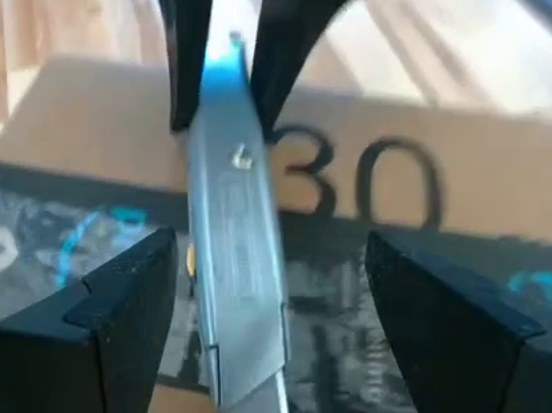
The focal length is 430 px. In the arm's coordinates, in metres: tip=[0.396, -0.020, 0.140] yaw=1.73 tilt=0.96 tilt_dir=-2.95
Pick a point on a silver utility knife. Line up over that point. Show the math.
Silver utility knife: at (221, 239)
Where the gripper would land: (257, 366)
Error right in the picture ≈ -0.012 m
Error up in the picture ≈ 0.015 m
Picture right, in the arm's axes = (cos(yaw), sin(yaw)) = (cos(1.73), sin(1.73)) = (-0.159, 0.987)
Picture up, in the arm's axes = (-sin(yaw), cos(yaw)) = (-0.987, -0.159)
Move = error right * picture right + error up * picture up = -0.012 * (-0.159, 0.987) + 0.015 * (-0.987, -0.159) = (-0.013, -0.014) m
Goal = tip + move = (0.396, -0.020) + (-0.013, -0.014) = (0.383, -0.034) m
Length of the move = sqrt((-0.013)^2 + (-0.014)^2) = 0.019 m
Lined up before the move (within 0.02 m)? 0.019 < 0.02, so yes
